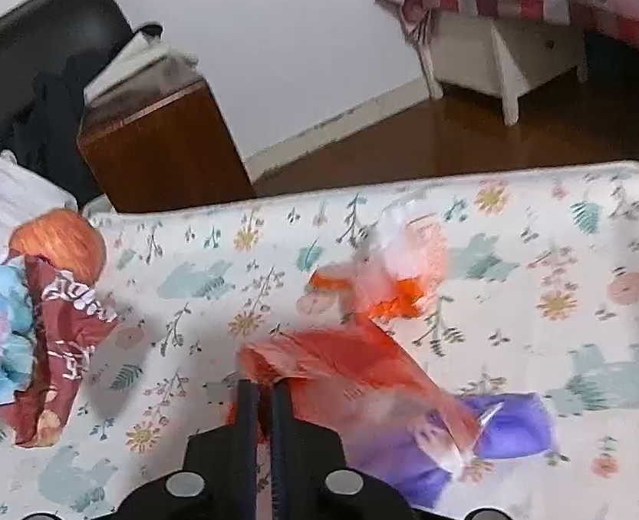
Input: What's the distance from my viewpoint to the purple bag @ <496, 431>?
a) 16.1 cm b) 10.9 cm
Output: a
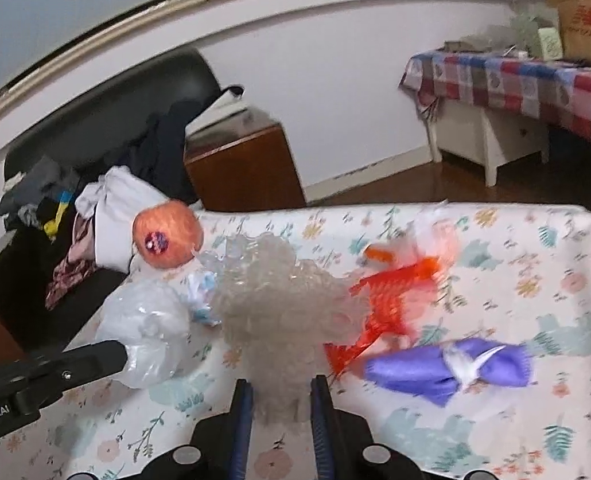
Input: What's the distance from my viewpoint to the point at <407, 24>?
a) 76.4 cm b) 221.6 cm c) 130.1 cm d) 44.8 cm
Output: c
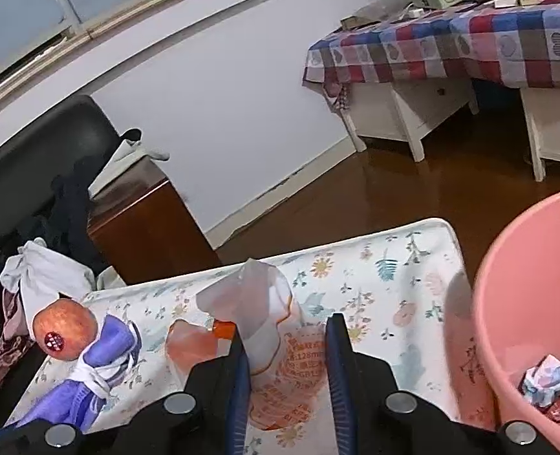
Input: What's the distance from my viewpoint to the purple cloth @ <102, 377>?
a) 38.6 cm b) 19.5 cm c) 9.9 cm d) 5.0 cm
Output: b
